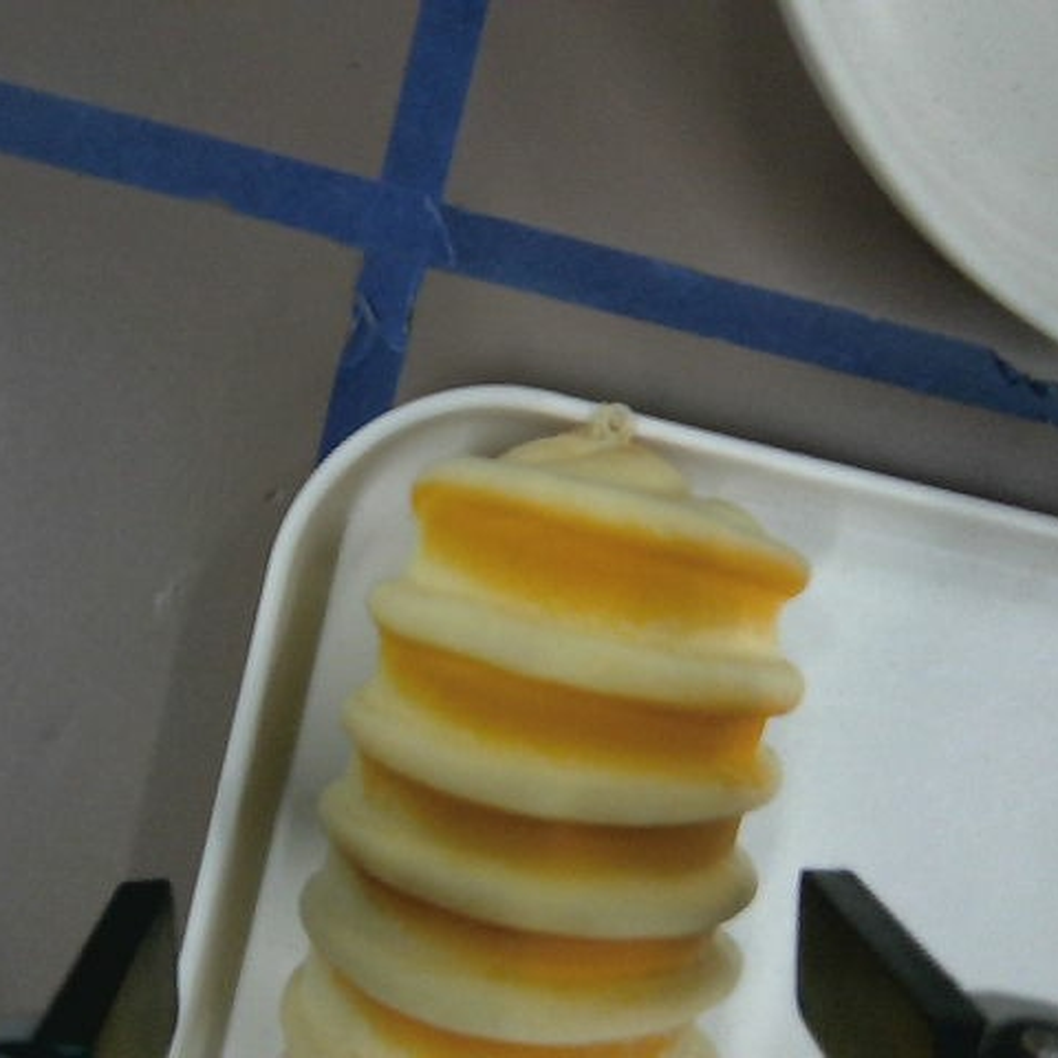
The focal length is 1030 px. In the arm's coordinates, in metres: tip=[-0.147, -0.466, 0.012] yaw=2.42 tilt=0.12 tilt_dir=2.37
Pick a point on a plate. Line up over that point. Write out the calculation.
Plate: at (964, 100)
Spot straight below the gripper: (478, 898)
Offset right in the image ≈ 0.080 m
Offset up in the image ≈ 0.124 m
Image right, in the arm's axes = (cos(yaw), sin(yaw)) = (cos(2.42), sin(2.42)) = (-0.751, 0.661)
Image up, in the arm's axes = (-sin(yaw), cos(yaw)) = (-0.661, -0.751)
Move = offset right × image right + offset up × image up = 0.080 × (-0.751, 0.661) + 0.124 × (-0.661, -0.751) = (-0.142, -0.040) m
New position = tip + move = (-0.147, -0.466) + (-0.142, -0.040) = (-0.289, -0.506) m
Length of the move = √((-0.142)² + (-0.040)²) = 0.148 m
Lined up to begin with (within 0.02 m)? 0.148 ≥ 0.02, so no
